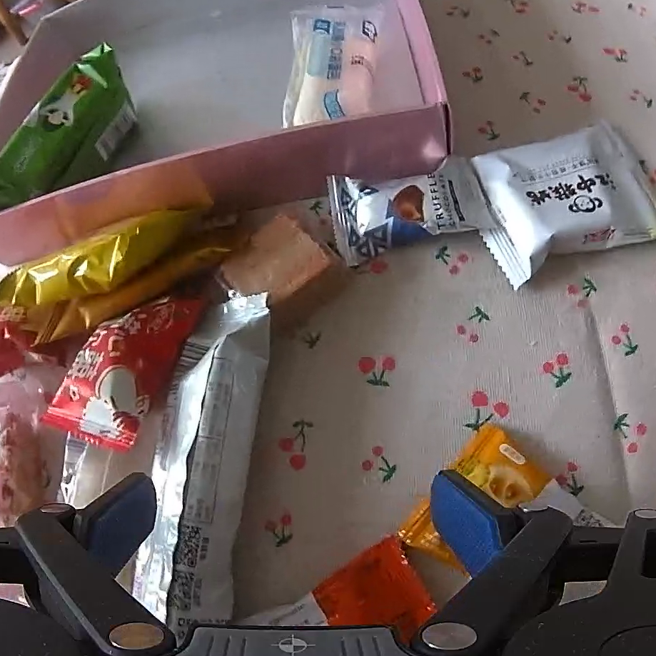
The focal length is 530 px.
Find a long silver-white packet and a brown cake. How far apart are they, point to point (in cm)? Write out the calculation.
Long silver-white packet: pixel (207, 467), depth ≈ 17.3 cm
Brown cake: pixel (285, 266), depth ≈ 20.1 cm
Gap in the image plane ≈ 7.5 cm
Depth gap = 20.1 - 17.3 = 2.8 cm
Distance = √(gap in the image plane² + depth gap²) = √(7.5² + 2.8²) = 8.0 cm
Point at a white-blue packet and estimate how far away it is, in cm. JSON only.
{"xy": [335, 67], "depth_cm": 22.7}
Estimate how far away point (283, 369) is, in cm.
20.8
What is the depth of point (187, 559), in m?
0.16
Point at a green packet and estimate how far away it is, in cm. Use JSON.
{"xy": [64, 130], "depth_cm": 23.3}
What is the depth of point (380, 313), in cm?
20.4
